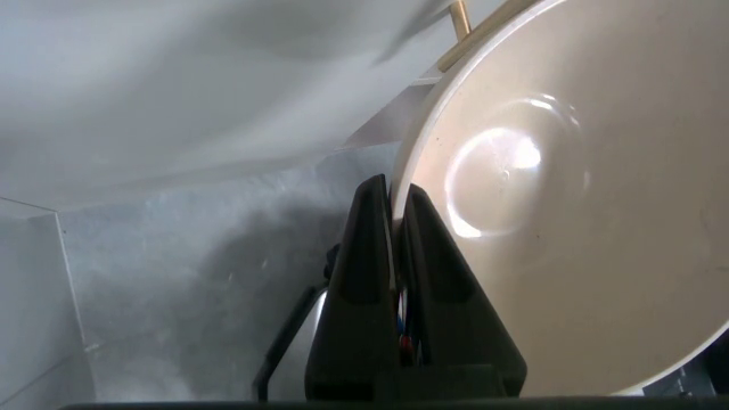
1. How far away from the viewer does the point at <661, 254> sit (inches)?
6.6
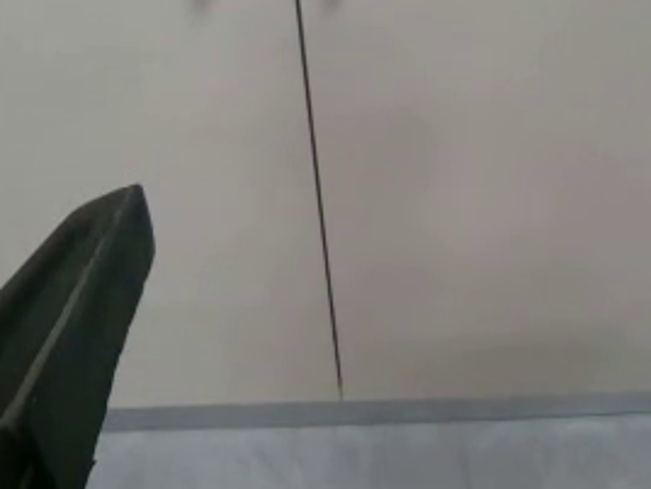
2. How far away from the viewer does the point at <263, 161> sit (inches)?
21.2
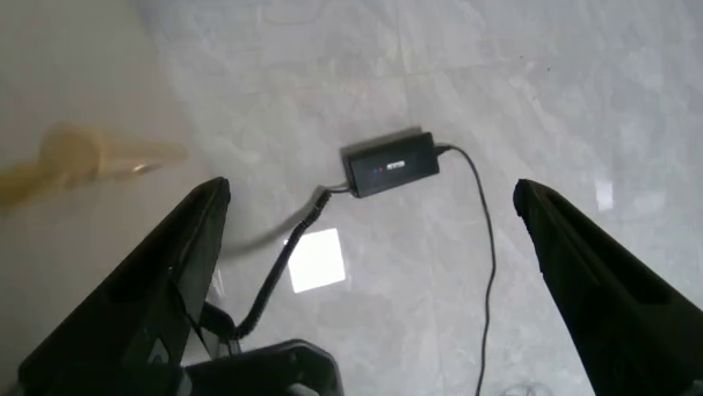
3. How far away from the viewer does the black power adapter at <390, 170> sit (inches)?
33.0
